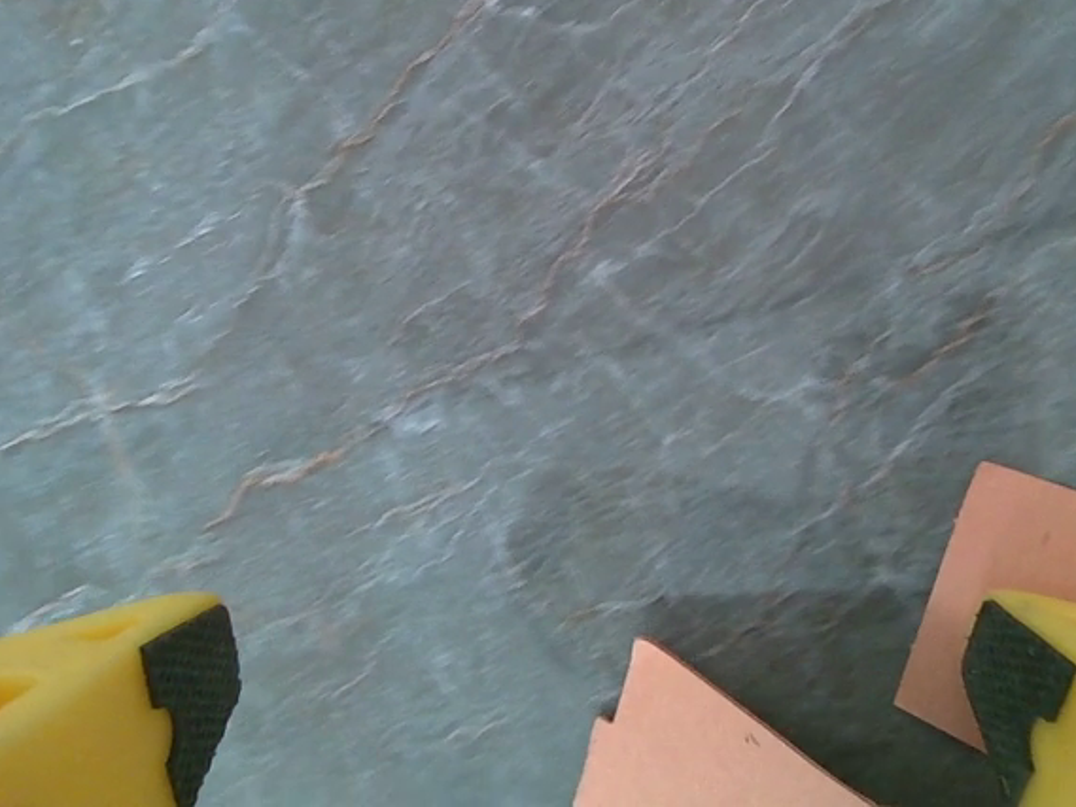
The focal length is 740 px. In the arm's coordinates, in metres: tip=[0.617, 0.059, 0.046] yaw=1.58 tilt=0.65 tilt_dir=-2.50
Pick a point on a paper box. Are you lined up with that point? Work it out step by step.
Paper box: pixel (711, 755)
Going straight down, the gripper lands at: (655, 584)
Error right in the image ≈ 0.010 m
Error up in the image ≈ -0.023 m
Image right, in the arm's axes = (cos(yaw), sin(yaw)) = (cos(1.58), sin(1.58)) = (-0.009, 1.000)
Image up, in the arm's axes = (-sin(yaw), cos(yaw)) = (-1.000, -0.009)
Move = error right × image right + error up × image up = 0.010 × (-0.009, 1.000) + (-0.023) × (-1.000, -0.009) = (0.023, 0.010) m
Target = tip + move = (0.617, 0.059) + (0.023, 0.010) = (0.640, 0.069) m
Length of the move = √(0.023² + 0.010²) = 0.025 m
Lined up (within 0.02 m)? 0.025 ≥ 0.02, so no
